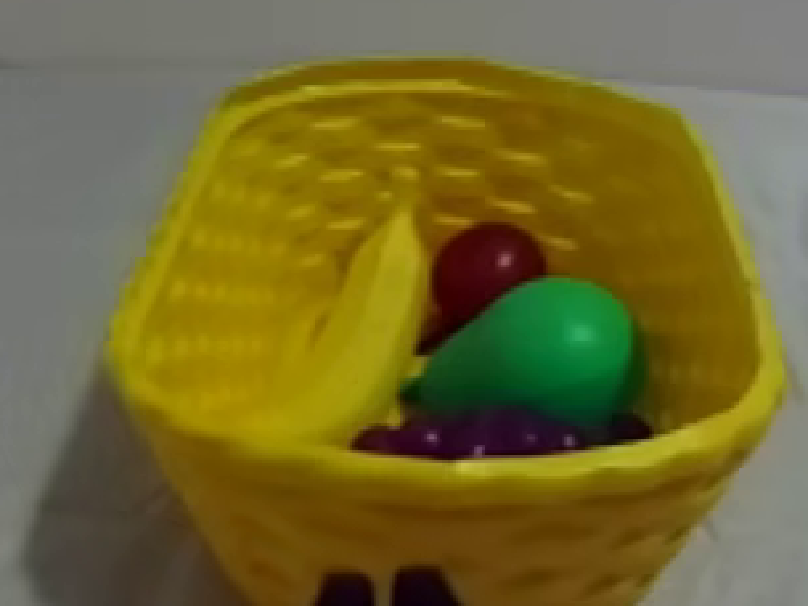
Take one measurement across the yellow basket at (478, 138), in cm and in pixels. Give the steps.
True span ≈ 17.8 cm
Edges: (120, 306), (775, 406)
Apparent span = √((775 - 120)² + (406 - 306)²) = 663 px
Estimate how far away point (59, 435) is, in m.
0.387
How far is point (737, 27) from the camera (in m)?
0.610
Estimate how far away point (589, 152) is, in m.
0.396
